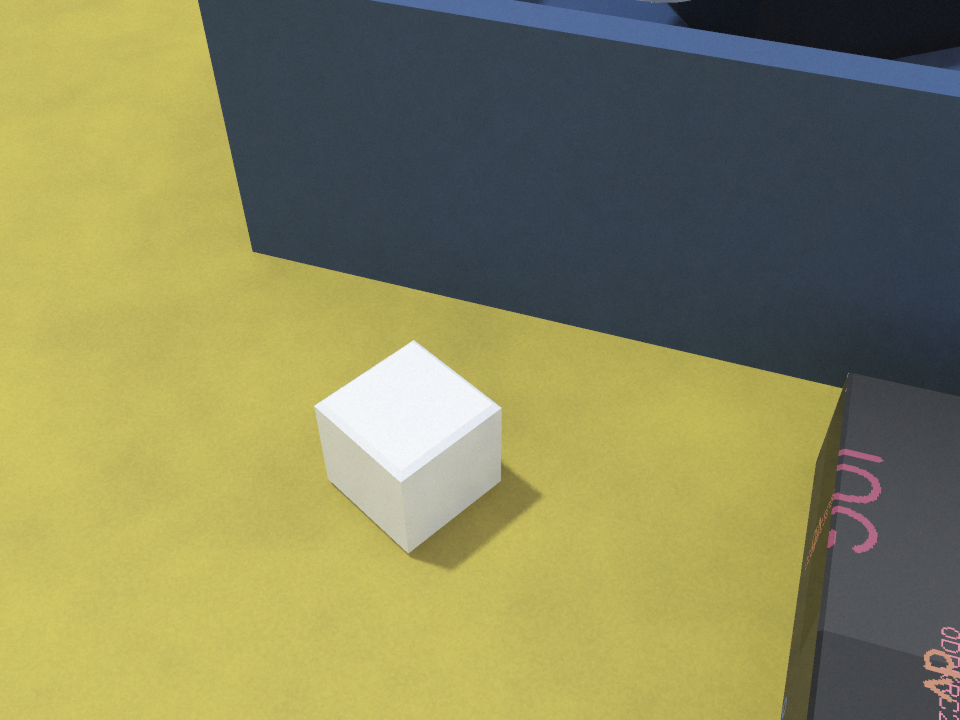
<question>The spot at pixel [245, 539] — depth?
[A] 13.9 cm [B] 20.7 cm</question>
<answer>[B]</answer>
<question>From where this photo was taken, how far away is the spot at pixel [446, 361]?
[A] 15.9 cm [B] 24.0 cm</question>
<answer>[B]</answer>
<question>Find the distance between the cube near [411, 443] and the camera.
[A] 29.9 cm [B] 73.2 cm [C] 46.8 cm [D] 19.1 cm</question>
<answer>[D]</answer>
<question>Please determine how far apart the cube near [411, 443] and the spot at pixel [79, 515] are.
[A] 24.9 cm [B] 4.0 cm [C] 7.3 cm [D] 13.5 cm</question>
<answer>[C]</answer>
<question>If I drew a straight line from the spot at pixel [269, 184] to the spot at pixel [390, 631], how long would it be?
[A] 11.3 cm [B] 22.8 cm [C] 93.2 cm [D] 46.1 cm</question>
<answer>[A]</answer>
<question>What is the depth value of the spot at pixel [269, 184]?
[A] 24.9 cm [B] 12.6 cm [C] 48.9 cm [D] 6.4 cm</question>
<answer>[A]</answer>
